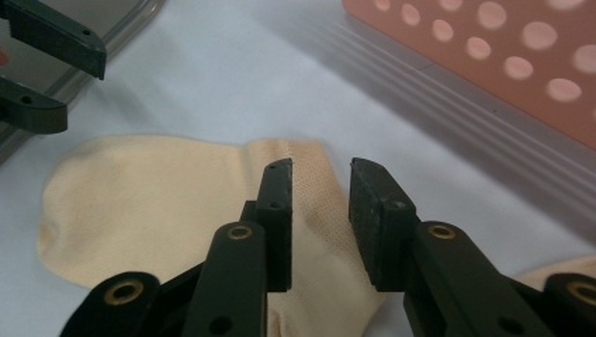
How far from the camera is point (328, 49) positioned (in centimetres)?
15.6

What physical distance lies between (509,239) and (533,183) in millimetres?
23

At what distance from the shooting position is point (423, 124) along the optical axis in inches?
5.14

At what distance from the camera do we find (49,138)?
18.5 centimetres

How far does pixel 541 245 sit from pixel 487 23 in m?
0.08

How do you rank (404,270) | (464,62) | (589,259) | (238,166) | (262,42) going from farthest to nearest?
(262,42) > (238,166) > (464,62) > (589,259) > (404,270)

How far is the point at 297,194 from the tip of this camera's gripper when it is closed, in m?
0.02

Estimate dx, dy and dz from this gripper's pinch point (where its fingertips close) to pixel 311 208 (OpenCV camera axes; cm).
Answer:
(-0.3, 1.0, 1.0)

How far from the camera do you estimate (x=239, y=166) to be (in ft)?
0.48

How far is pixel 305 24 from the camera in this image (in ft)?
0.54

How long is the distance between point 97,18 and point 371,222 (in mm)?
233

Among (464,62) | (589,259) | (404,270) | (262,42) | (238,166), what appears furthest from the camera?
(262,42)

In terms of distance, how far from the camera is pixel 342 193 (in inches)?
4.89

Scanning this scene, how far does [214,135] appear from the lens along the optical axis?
15.6 cm

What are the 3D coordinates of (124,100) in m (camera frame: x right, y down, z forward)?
(-0.102, -0.040, 0.180)

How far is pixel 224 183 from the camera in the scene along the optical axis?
0.471 feet

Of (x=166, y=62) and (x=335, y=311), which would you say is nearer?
(x=335, y=311)

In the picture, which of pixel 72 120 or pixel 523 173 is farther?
pixel 72 120

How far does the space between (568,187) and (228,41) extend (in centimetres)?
17.3

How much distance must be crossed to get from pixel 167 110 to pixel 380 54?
0.12 meters

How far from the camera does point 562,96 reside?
0.10 metres

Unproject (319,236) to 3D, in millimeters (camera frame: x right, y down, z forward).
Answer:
(9, 27, 122)

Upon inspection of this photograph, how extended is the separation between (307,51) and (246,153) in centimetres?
6.3

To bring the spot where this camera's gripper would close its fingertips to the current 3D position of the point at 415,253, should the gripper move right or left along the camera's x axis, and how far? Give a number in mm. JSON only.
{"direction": "right", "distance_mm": 18}

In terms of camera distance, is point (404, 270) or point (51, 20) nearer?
point (404, 270)

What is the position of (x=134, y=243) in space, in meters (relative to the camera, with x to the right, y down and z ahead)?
(-0.077, 0.036, 0.144)

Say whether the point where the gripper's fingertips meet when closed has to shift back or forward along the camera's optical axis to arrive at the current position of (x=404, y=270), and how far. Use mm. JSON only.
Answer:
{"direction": "back", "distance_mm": 36}
